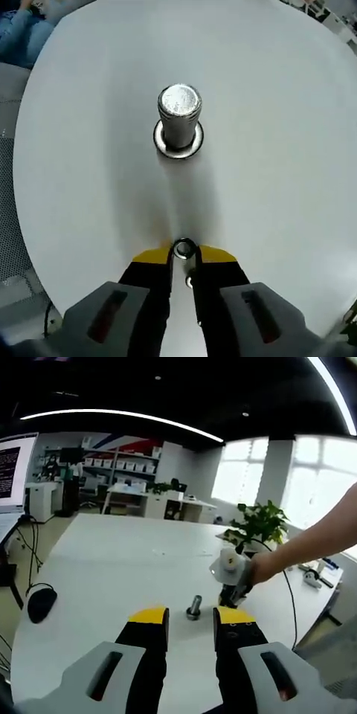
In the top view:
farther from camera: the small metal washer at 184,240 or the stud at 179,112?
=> The small metal washer.
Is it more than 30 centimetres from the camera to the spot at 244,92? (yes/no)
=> No.
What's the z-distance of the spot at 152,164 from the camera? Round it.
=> About 12 centimetres.
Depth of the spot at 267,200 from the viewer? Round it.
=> About 12 centimetres.
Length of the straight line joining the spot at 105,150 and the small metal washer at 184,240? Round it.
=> About 10 centimetres.
